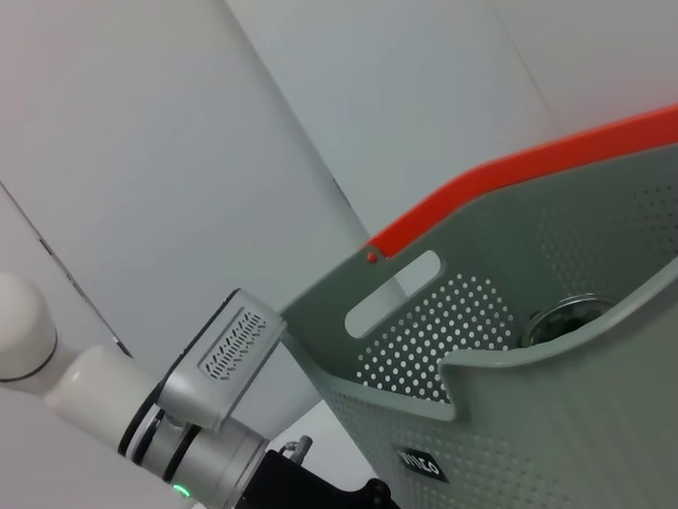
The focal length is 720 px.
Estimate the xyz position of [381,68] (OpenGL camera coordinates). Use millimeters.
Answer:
(45, 194, -756)

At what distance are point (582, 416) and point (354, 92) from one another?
0.583 meters

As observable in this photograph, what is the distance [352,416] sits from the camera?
49.4cm

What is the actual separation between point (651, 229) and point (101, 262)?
1.868 ft

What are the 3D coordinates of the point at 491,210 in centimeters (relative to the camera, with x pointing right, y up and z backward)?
(13.3, 3.8, -63.1)

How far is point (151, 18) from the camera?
0.855 meters

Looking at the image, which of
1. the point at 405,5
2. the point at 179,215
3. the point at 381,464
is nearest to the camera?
the point at 381,464

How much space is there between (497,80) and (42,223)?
0.501 meters

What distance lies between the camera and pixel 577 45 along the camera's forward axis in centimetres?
55.5

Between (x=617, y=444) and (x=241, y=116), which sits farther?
(x=241, y=116)

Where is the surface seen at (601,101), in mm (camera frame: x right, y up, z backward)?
(202, 118, -563)

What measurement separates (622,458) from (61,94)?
71.4 cm

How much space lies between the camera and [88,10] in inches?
32.52

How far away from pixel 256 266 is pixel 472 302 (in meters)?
0.329

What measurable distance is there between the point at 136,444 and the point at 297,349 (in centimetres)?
13.3

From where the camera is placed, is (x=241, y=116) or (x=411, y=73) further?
(x=241, y=116)

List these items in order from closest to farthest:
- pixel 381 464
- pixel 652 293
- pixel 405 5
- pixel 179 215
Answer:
pixel 652 293, pixel 381 464, pixel 405 5, pixel 179 215

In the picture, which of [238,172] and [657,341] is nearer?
[657,341]

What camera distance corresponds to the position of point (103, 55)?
83.0 cm

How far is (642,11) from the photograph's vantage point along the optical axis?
499 millimetres

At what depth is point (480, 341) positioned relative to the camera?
0.649m

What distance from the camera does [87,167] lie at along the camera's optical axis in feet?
2.676

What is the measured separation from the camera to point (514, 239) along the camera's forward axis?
0.632m
